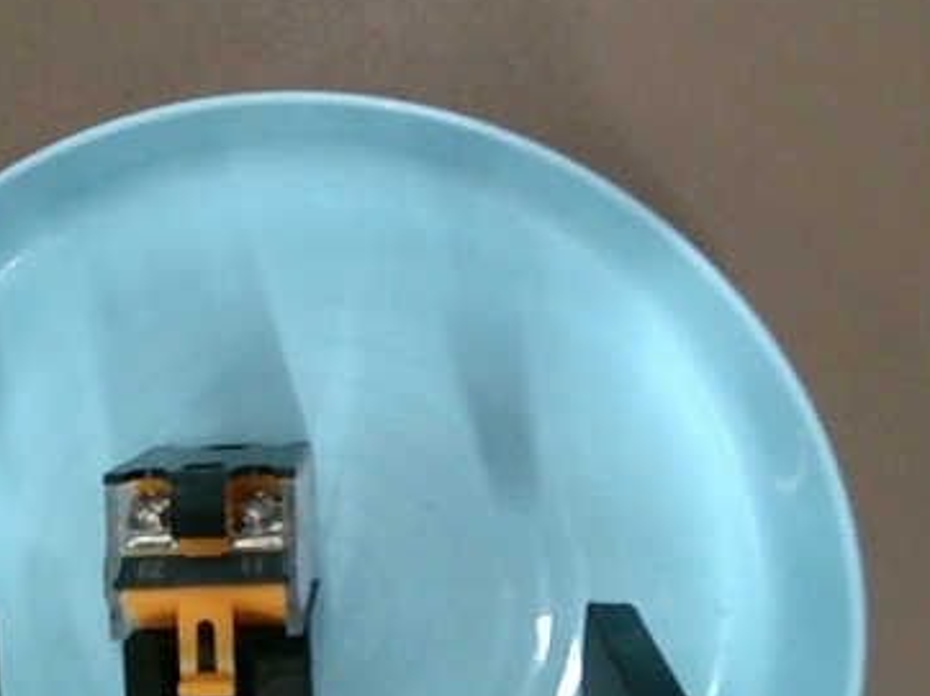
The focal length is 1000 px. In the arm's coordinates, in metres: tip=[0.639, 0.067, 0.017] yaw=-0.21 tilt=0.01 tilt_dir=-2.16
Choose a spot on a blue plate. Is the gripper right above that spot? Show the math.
Blue plate: at (294, 206)
Going straight down, the gripper lands at: (289, 657)
Gap right in the image ≈ 0.002 m
Gap up in the image ≈ 0.074 m
Image right, in the arm's axes = (cos(yaw), sin(yaw)) = (cos(-0.21), sin(-0.21)) = (0.978, -0.208)
Image up, in the arm's axes = (-sin(yaw), cos(yaw)) = (0.208, 0.978)
Move = gap right · image right + gap up · image up = 0.002 · (0.978, -0.208) + 0.074 · (0.208, 0.978) = (0.017, 0.072) m
Goal = tip + move = (0.639, 0.067) + (0.017, 0.072) = (0.656, 0.139) m
Length of the move = √(0.017² + 0.072²) = 0.074 m
Lined up (within 0.02 m)? 0.074 ≥ 0.02, so no
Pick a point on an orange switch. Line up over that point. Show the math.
Orange switch: at (211, 617)
Going straight down, the gripper lands at: (289, 657)
Gap right in the image ≈ -0.010 m
Gap up in the image ≈ 0.014 m
Image right, in the arm's axes = (cos(yaw), sin(yaw)) = (cos(-0.21), sin(-0.21)) = (0.978, -0.208)
Image up, in the arm's axes = (-sin(yaw), cos(yaw)) = (0.208, 0.978)
Move = gap right · image right + gap up · image up = -0.010 · (0.978, -0.208) + 0.014 · (0.208, 0.978) = (-0.007, 0.016) m
Goal = tip + move = (0.639, 0.067) + (-0.007, 0.016) = (0.632, 0.083) m
Length of the move = √((-0.007)² + 0.016²) = 0.017 m
Lined up to begin with (within 0.02 m)? 0.017 < 0.02, so yes
